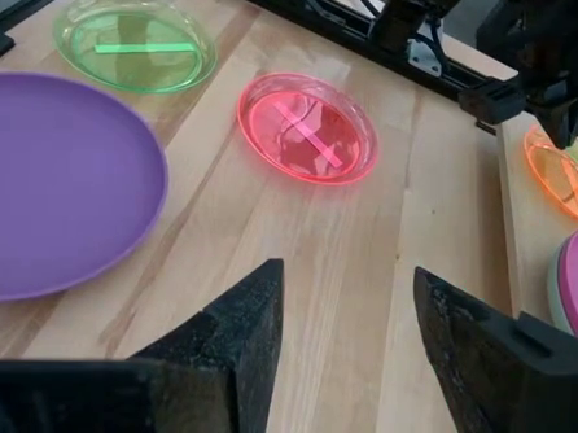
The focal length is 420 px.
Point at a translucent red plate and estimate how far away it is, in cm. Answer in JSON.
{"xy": [305, 126], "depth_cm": 44.9}
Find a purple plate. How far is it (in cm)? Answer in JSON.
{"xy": [29, 171], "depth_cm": 31.1}
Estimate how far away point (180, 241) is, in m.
0.326
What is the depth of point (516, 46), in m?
0.343
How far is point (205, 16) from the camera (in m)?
0.506
